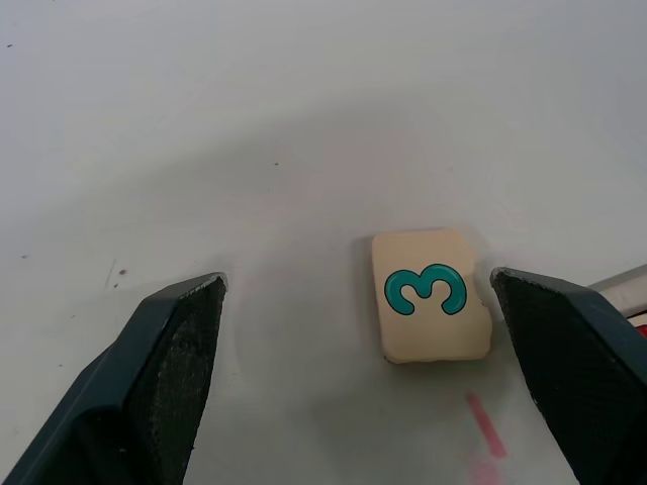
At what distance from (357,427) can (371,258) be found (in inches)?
1.80

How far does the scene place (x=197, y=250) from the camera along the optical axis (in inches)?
4.79

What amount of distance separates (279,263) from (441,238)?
48 mm

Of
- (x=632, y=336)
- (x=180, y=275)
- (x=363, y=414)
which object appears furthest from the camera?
(x=180, y=275)

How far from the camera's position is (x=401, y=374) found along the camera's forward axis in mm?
101

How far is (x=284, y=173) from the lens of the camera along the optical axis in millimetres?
134

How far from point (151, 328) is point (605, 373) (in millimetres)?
74

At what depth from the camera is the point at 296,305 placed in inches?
4.39

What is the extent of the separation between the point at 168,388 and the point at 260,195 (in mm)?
76

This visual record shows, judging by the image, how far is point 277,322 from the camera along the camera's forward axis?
11.0cm

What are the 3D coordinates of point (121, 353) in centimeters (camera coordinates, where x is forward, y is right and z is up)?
(6.2, -3.2, -1.8)

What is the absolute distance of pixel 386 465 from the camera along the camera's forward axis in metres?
0.092

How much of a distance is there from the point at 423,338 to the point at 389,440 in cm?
2.5

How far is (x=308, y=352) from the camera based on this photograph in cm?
10.5

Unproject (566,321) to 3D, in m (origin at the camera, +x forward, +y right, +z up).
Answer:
(0.072, 0.044, -0.015)

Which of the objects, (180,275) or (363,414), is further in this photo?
(180,275)

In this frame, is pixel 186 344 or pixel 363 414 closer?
pixel 186 344

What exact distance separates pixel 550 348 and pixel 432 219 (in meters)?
0.054

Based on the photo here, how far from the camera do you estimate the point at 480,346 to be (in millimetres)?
99

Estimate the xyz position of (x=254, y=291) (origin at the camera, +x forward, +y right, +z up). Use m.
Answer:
(0.114, -0.020, -0.014)

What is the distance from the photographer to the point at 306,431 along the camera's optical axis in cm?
9.6

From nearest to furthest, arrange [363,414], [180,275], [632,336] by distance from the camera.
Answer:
[632,336], [363,414], [180,275]
